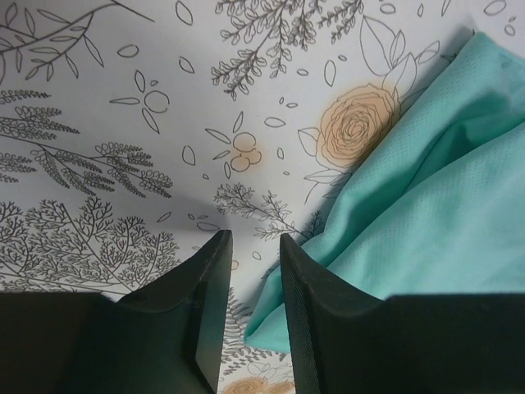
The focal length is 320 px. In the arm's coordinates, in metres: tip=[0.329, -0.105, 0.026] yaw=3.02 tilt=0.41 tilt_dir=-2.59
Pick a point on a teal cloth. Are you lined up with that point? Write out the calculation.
Teal cloth: pixel (427, 219)
Where the gripper would land: (246, 225)
Gap right in the picture ≈ 0.074 m
Gap up in the picture ≈ 0.011 m
Picture right, in the arm's axes = (cos(yaw), sin(yaw)) = (cos(3.02), sin(3.02)) = (-0.993, 0.121)
Picture up, in the arm's axes = (-sin(yaw), cos(yaw)) = (-0.121, -0.993)
Move = gap right × picture right + gap up × picture up = 0.074 × (-0.993, 0.121) + 0.011 × (-0.121, -0.993) = (-0.075, -0.002) m
Goal = tip + move = (0.329, -0.105) + (-0.075, -0.002) = (0.254, -0.107) m
Length of the move = √((-0.075)² + (-0.002)²) = 0.075 m
Lined up (within 0.02 m)? 0.075 ≥ 0.02, so no
